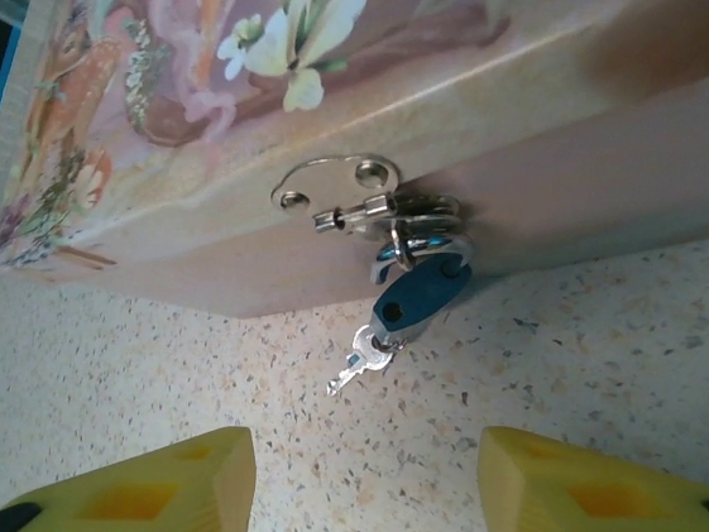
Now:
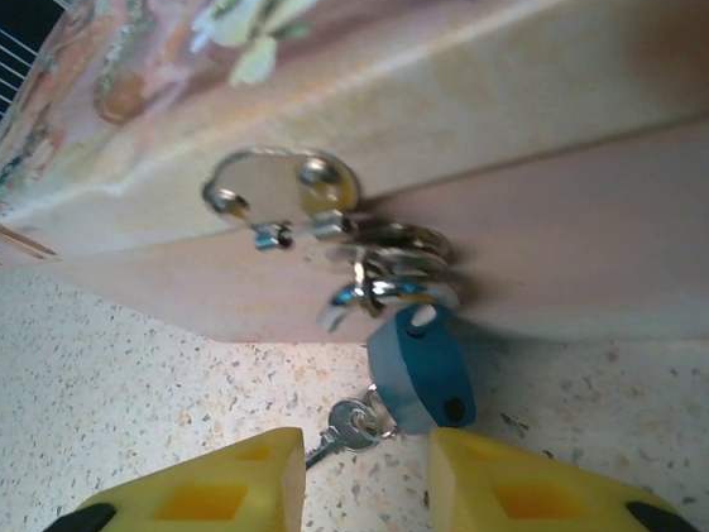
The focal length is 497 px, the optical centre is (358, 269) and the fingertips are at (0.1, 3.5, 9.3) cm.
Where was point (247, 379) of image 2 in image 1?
[281, 337]
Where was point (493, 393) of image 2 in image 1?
[505, 304]
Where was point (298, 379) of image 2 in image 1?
[330, 327]
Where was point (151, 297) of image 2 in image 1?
[188, 286]
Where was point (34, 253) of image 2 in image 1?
[94, 265]
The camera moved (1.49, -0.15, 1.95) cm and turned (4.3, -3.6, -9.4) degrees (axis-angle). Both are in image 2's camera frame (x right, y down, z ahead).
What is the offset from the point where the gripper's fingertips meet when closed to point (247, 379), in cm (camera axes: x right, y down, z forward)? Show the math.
In image 1: (281, 337)
Lens distortion: small
With the camera's turn undone = (281, 337) rotated by (-4.3, 3.6, 9.4) degrees = (299, 363)
Parallax in x = 299 − 247 = 52 px
Pixels from centre = 299 − 358 = -59 px
Depth = (focal length × move right − pixels from centre × move ahead) ÷ parallax = (497 × 1.49 − (-59) × 1.95) ÷ 52 = (740.53 − (-115.05)) ÷ 52 = 855.58 ÷ 52 = 16.5 cm
Right of the camera = (x − centre x) × depth ÷ focal length = (247 − 358) × 16.5 ÷ 497 = -3.7 cm
Down from the camera = (y − centre y) × depth ÷ focal length = (379 − 269) × 16.5 ÷ 497 = 3.7 cm
Offset = (right, down, depth) − fingertips = (-3.7, 3.7, 16.5) − (0.1, 3.5, 9.3) = (-3.8, 0.2, 7.2) cm
Would the fingertips close on that exact spot? no
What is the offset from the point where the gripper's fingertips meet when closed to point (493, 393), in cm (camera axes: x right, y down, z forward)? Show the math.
In image 1: (505, 304)
Lens distortion: small
With the camera's turn undone = (505, 304) rotated by (-4.3, 3.6, 9.4) degrees = (530, 370)
Parallax in x = 530 − 493 = 37 px
Pixels from centre = 530 − 358 = 172 px
Depth = (focal length × move right − pixels from centre × move ahead) ÷ parallax = (497 × 1.49 − 172 × 1.95) ÷ 37 = (740.53 − 335.4) ÷ 37 = 405.13 ÷ 37 = 10.9 cm
Right of the camera = (x − centre x) × depth ÷ focal length = (493 − 358) × 10.9 ÷ 497 = 3.0 cm
Down from the camera = (y − centre y) × depth ÷ focal length = (393 − 269) × 10.9 ÷ 497 = 2.7 cm
Offset = (right, down, depth) − fingertips = (3.0, 2.7, 10.9) − (0.1, 3.5, 9.3) = (2.9, -0.8, 1.6) cm
Would the fingertips close on that exact spot? no
